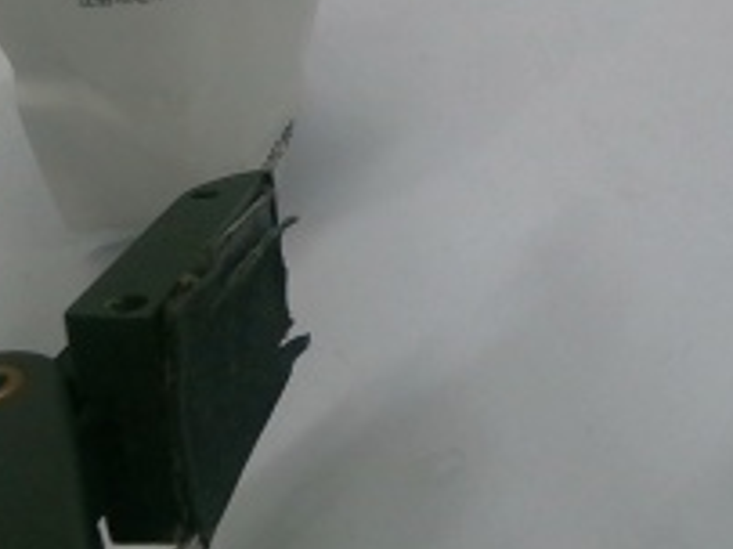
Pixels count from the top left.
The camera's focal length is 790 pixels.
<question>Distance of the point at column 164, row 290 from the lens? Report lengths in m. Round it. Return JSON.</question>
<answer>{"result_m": 0.08}</answer>
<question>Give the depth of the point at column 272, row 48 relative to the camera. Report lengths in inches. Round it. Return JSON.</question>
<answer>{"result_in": 5}</answer>
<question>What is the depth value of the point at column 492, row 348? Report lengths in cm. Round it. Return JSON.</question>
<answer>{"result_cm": 14}</answer>
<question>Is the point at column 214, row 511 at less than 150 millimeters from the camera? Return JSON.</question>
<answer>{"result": true}</answer>
